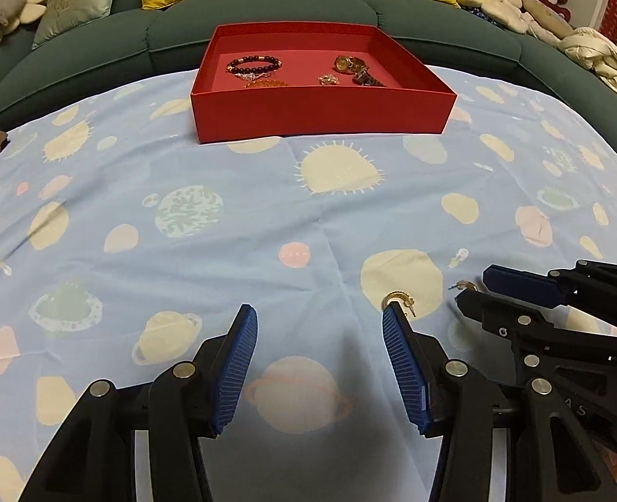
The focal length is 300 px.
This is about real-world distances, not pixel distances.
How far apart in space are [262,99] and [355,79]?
0.169 m

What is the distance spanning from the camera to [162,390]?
0.069 metres

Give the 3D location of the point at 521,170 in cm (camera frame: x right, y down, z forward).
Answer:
(22.8, -8.5, 25.6)

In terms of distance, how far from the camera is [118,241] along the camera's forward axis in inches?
7.24

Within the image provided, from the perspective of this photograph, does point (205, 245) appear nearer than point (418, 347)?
No

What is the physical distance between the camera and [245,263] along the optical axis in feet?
0.593

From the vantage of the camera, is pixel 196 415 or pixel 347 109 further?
pixel 347 109

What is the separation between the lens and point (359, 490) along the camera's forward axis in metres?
0.111

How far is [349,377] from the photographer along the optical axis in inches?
5.74

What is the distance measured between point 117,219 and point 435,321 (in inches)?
9.09

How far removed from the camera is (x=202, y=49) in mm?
674

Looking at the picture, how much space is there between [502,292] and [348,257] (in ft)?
0.343

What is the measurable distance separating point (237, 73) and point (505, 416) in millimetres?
401

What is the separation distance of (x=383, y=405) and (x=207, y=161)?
8.47 inches

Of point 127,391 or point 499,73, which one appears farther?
point 499,73

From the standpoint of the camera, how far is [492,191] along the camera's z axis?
23.1 centimetres

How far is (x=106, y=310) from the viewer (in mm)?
154

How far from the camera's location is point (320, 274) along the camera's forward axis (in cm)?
17.9

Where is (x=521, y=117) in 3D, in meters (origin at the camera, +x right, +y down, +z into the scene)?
(0.315, -0.195, 0.333)

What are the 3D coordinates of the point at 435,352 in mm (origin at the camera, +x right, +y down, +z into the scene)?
(40, 33, 87)

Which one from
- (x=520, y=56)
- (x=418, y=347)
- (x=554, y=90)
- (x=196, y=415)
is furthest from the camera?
(x=520, y=56)

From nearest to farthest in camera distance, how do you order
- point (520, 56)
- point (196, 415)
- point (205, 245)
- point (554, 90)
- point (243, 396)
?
point (196, 415) → point (243, 396) → point (205, 245) → point (554, 90) → point (520, 56)

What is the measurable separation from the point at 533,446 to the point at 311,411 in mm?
109
